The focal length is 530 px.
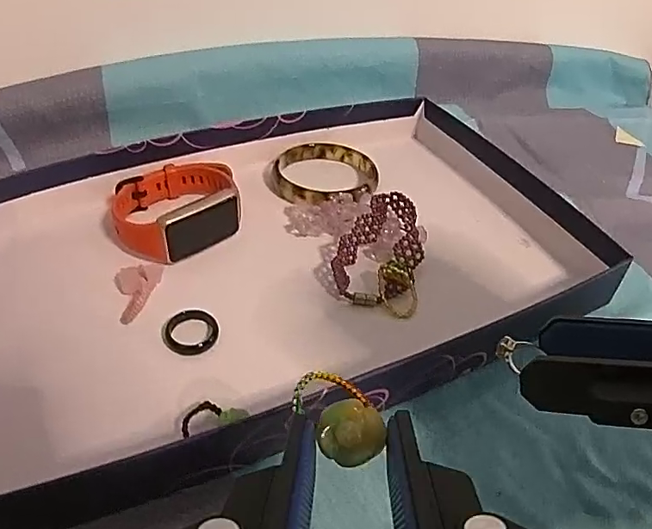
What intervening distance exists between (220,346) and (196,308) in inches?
0.96

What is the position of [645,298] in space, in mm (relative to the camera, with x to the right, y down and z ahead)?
(177, 17, 255)

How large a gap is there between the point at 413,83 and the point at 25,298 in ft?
1.141

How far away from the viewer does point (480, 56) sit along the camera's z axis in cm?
44.8

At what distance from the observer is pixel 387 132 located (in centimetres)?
34.9

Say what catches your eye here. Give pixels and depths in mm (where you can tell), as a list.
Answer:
- orange watch (179, 223): 232 mm
- pink charm (138, 292): 224 mm
- green jade pendant (347, 433): 123 mm
- black cord (214, 416)
- bangle (326, 171)
- dark blue tray (188, 468): 154 mm

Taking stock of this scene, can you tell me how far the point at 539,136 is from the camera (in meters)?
0.377

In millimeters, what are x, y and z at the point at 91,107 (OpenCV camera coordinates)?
(-162, -110, 330)

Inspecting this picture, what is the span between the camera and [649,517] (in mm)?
159

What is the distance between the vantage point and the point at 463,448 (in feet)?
0.601

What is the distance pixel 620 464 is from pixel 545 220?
14.5 centimetres

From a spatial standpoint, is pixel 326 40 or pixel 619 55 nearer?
pixel 326 40

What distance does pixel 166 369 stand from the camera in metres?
0.198

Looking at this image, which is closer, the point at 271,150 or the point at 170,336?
the point at 170,336

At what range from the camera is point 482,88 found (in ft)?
1.526

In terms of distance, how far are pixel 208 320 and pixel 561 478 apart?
155 mm

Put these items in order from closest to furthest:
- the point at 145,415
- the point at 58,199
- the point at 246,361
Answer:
the point at 145,415, the point at 246,361, the point at 58,199

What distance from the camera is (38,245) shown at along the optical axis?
9.68 inches
